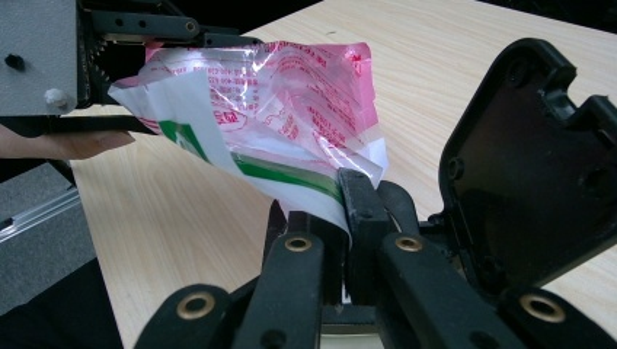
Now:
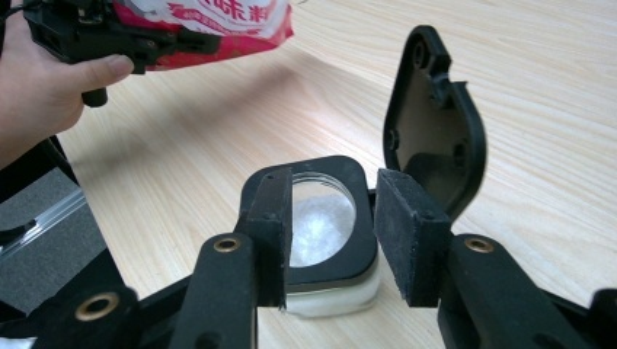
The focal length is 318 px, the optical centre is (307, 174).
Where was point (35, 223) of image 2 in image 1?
[12, 222]
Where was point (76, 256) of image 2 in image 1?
[48, 263]
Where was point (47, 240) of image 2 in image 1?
[20, 242]
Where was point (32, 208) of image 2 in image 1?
[12, 206]
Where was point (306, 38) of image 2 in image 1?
hidden
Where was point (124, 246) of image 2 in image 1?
[115, 256]
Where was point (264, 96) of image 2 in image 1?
hidden
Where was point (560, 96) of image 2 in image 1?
hidden
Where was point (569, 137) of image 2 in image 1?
hidden
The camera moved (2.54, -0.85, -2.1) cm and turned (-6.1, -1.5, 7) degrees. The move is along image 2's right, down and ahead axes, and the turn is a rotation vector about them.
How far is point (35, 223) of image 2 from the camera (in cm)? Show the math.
Match in image 1: (12, 222)
Lens distortion: small
Without the rotation = (12, 222) rotated by (6.1, 1.5, -7) degrees = (37, 221)
Disparity in x = 37 − 35 = 2 px, too small to triangulate
Depth by eye ≈ 123.5 cm
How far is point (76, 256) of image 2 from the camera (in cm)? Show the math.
Match in image 1: (48, 263)
Lens distortion: small
Without the rotation = (48, 263) rotated by (6.1, 1.5, -7) degrees = (79, 255)
Disparity in x = 79 − 76 = 3 px, too small to triangulate
Depth by eye ≈ 110.1 cm
